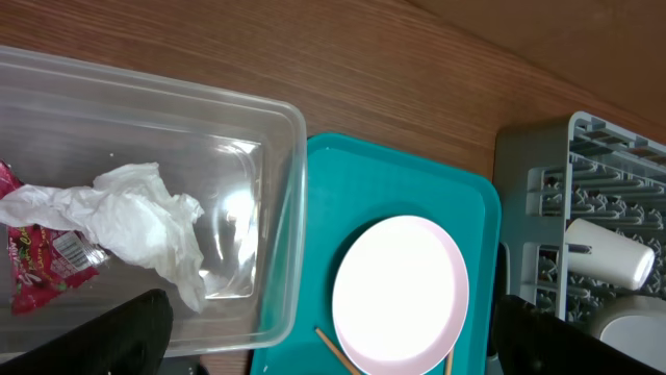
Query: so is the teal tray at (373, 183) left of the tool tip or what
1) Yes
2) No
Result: 2
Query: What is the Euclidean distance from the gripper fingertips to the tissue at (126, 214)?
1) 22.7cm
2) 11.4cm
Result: 1
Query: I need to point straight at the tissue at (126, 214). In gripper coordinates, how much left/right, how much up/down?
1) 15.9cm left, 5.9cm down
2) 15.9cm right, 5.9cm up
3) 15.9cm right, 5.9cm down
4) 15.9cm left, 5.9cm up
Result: 1
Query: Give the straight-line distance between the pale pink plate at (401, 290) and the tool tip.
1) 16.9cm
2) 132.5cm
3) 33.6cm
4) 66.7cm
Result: 3
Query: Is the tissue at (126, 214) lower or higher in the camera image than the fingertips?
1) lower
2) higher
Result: 2
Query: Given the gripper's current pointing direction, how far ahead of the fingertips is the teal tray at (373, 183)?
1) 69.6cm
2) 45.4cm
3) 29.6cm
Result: 3
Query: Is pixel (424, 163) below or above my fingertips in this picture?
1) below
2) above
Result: 2
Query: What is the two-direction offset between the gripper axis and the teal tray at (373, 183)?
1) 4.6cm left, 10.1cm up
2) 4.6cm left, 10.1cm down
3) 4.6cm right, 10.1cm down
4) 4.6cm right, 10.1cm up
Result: 3
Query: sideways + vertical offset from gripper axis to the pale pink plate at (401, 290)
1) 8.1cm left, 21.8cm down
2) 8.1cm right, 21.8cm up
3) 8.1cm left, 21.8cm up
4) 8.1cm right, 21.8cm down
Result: 4
